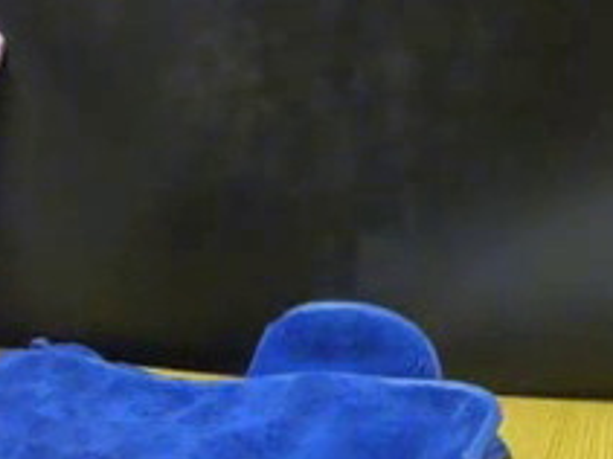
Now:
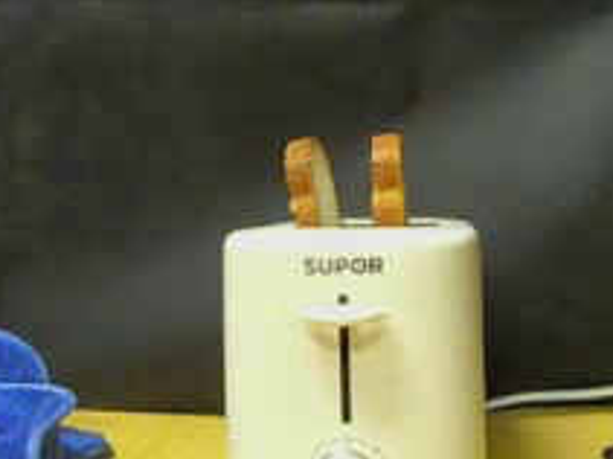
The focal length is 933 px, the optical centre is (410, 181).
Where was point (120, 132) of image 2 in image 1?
[519, 62]
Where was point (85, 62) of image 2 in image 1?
out of view
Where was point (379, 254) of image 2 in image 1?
out of view
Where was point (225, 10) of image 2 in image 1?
out of view
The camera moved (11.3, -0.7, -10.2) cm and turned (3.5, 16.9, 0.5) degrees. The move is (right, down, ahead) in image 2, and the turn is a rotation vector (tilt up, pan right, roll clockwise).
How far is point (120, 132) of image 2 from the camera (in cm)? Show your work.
Same point in image 1: (519, 62)
Lens distortion: too large to triangulate
Depth by eye ≈ 67.6 cm
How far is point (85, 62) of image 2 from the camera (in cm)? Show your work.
Same point in image 1: out of view, so can't triangulate
Depth by eye ≈ 66.5 cm
